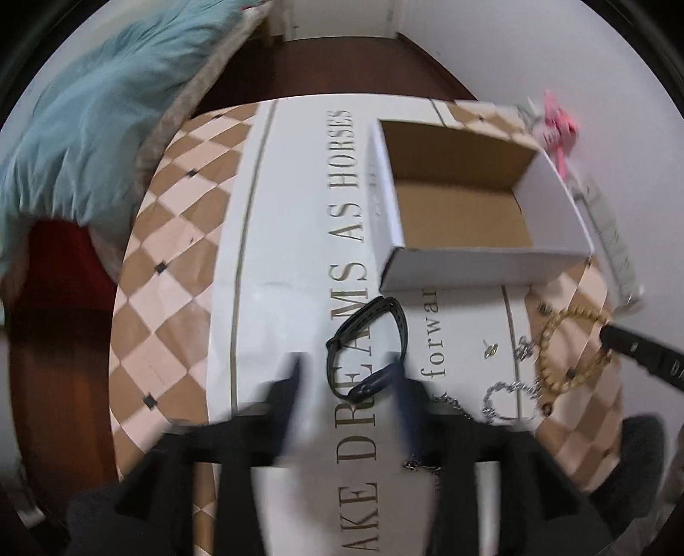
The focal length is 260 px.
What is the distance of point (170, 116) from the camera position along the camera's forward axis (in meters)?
0.320

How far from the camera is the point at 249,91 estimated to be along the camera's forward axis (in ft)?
3.388

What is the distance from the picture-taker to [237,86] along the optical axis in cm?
106.5

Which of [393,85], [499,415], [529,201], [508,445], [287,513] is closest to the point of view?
[508,445]

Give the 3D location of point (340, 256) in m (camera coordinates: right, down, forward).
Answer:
(-0.003, -0.027, 0.210)

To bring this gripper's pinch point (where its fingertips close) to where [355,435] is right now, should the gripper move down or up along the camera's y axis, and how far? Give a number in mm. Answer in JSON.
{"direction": "down", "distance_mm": 66}

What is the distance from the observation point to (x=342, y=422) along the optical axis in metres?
0.167

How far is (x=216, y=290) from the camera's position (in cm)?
19.7

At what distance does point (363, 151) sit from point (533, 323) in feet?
0.799

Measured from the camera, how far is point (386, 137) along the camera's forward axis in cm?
19.1

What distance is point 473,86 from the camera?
917mm

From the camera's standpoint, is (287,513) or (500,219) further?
(500,219)

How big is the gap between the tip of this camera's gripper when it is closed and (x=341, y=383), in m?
0.056

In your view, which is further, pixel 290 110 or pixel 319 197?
pixel 290 110

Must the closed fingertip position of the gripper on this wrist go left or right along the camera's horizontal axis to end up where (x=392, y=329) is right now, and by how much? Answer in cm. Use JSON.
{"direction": "right", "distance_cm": 3.6}

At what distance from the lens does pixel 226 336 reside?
18.5 centimetres

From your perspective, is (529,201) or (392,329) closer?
(392,329)

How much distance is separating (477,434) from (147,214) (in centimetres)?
33.1

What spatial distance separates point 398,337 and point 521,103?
113.2cm

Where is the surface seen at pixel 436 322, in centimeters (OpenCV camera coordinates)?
(7.2, 2.5, 19.3)

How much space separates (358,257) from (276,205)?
90 millimetres

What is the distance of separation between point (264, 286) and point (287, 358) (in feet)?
0.194

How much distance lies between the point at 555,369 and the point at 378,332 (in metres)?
0.180

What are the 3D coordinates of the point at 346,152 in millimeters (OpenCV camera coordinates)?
(3, -148, 252)

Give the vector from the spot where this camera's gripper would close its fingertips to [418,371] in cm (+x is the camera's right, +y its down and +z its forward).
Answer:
(5.5, 2.4, 5.0)

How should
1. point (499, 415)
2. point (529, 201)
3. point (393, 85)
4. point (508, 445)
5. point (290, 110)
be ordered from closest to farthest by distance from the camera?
point (508, 445) < point (499, 415) < point (529, 201) < point (290, 110) < point (393, 85)

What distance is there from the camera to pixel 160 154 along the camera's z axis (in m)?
0.314
